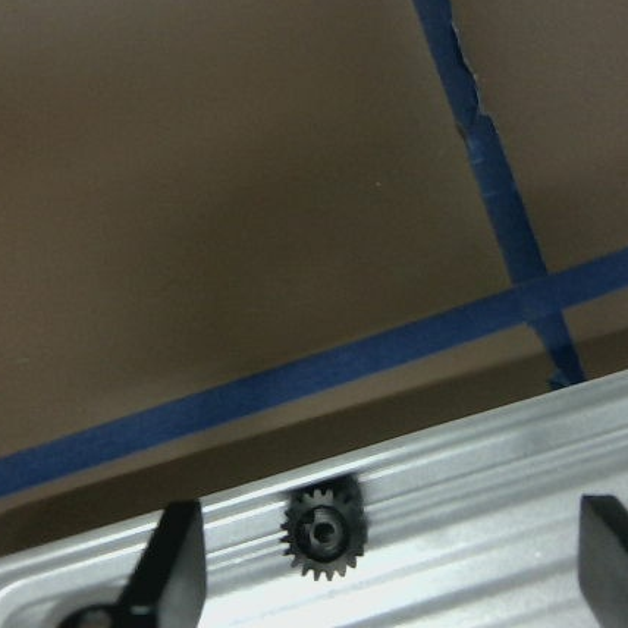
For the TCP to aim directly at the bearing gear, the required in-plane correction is 0.015 meters to the left and 0.006 meters down.
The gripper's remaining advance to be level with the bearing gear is 0.008 meters.
